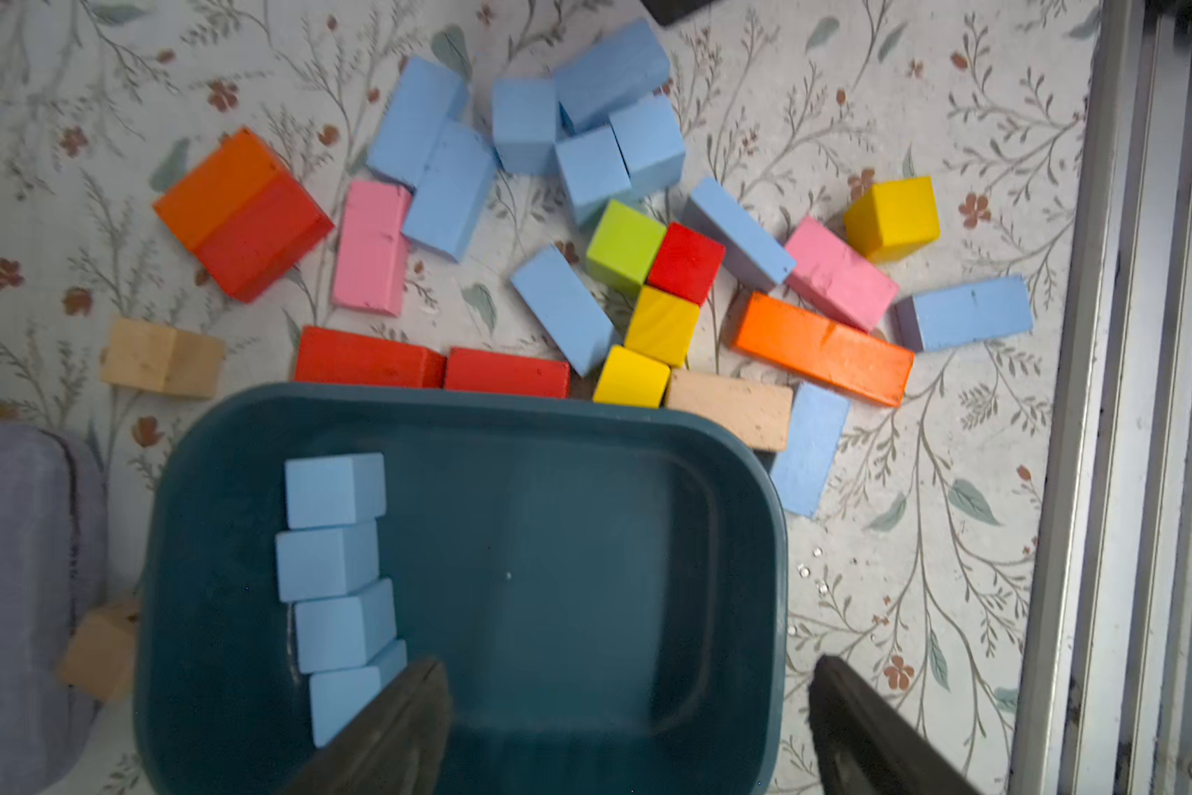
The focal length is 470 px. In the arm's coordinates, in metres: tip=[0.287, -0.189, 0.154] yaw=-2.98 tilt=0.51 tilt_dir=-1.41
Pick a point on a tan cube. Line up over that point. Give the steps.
Tan cube: at (161, 359)
Where the gripper would land: (637, 534)
Gap right in the image ≈ -0.210 m
Gap up in the image ≈ 0.079 m
Image right, in the arm's axes = (cos(yaw), sin(yaw)) = (cos(-2.98), sin(-2.98)) = (-0.987, -0.161)
Image up, in the arm's axes = (-sin(yaw), cos(yaw)) = (0.161, -0.987)
Move = gap right × image right + gap up × image up = -0.210 × (-0.987, -0.161) + 0.079 × (0.161, -0.987) = (0.220, -0.044) m
Goal = tip + move = (0.287, -0.189) + (0.220, -0.044) = (0.507, -0.233) m
Length of the move = √(0.220² + (-0.044)²) = 0.224 m
Lined up already (within 0.02 m)? 0.224 ≥ 0.02, so no
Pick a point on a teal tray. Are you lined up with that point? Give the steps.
Teal tray: at (584, 537)
Where the gripper would land: (637, 534)
Gap right in the image ≈ -0.027 m
Gap up in the image ≈ -0.001 m
Image right, in the arm's axes = (cos(yaw), sin(yaw)) = (cos(-2.98), sin(-2.98)) = (-0.987, -0.161)
Image up, in the arm's axes = (-sin(yaw), cos(yaw)) = (0.161, -0.987)
Move = gap right × image right + gap up × image up = -0.027 × (-0.987, -0.161) + (-0.001) × (0.161, -0.987) = (0.026, 0.005) m
Goal = tip + move = (0.287, -0.189) + (0.026, 0.005) = (0.313, -0.184) m
Length of the move = √(0.026² + 0.005²) = 0.026 m
Lined up (within 0.02 m)? 0.026 ≥ 0.02, so no
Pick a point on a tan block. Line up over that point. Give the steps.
Tan block: at (747, 406)
Where the gripper would land: (637, 534)
Gap right in the image ≈ 0.050 m
Gap up in the image ≈ 0.060 m
Image right, in the arm's axes = (cos(yaw), sin(yaw)) = (cos(-2.98), sin(-2.98)) = (-0.987, -0.161)
Image up, in the arm's axes = (-sin(yaw), cos(yaw)) = (0.161, -0.987)
Move = gap right × image right + gap up × image up = 0.050 × (-0.987, -0.161) + 0.060 × (0.161, -0.987) = (-0.040, -0.067) m
Goal = tip + move = (0.287, -0.189) + (-0.040, -0.067) = (0.247, -0.256) m
Length of the move = √((-0.040)² + (-0.067)²) = 0.078 m
Lined up already (within 0.02 m)? 0.078 ≥ 0.02, so no
